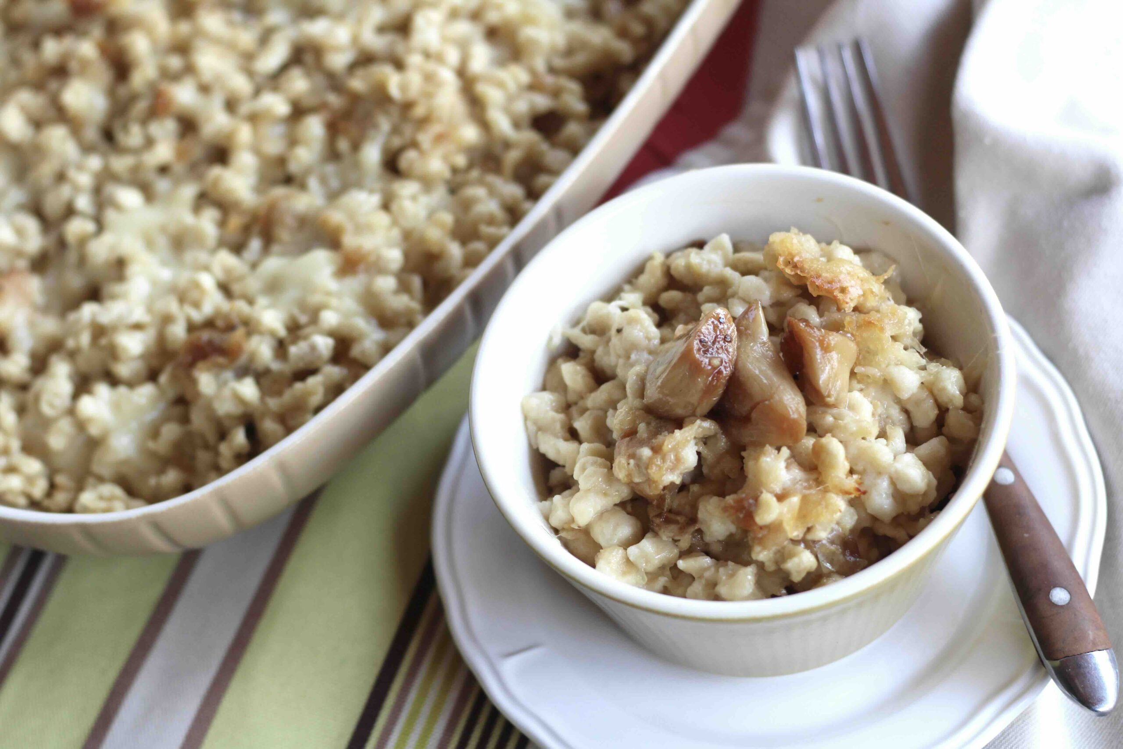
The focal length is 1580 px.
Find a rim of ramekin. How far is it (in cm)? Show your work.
Position in the image: (841, 586)
Opposite edges: (504, 514), (1012, 348)
Size in pixels = √((1012 − 504)² + (514 − 348)²) = 534 px
Physical size ≈ 9.2 cm
Distance = focal length × physical size / size in pixels = 1580 × 9.2 / 534 = 27.2 cm
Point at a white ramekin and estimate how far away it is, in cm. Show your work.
Position in the image: (745, 218)
Opposite edges: (736, 671), (740, 169)
Size in pixels = √((740 − 736)² + (671 − 169)²) = 502 px
Physical size ≈ 9.6 cm
Distance = focal length × physical size / size in pixels = 1580 × 9.6 / 502 = 30.2 cm
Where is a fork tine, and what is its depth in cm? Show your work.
Position in the image: (881, 123)
Opposite edges: (859, 37), (905, 199)
Size in pixels = √((905 − 859)² + (199 − 37)²) = 168 px
Physical size ≈ 4.0 cm
Distance = focal length × physical size / size in pixels = 1580 × 4.0 / 168 = 37.6 cm
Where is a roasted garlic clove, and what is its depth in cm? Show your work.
Position in the image: (761, 388)
Opposite edges: (747, 309), (770, 444)
Size in pixels = √((770 − 747)² + (444 − 309)²) = 137 px
Physical size ≈ 2.4 cm
Distance = focal length × physical size / size in pixels = 1580 × 2.4 / 137 = 27.7 cm
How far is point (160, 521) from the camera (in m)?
0.31
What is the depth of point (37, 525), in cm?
31.6
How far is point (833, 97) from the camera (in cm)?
38.1
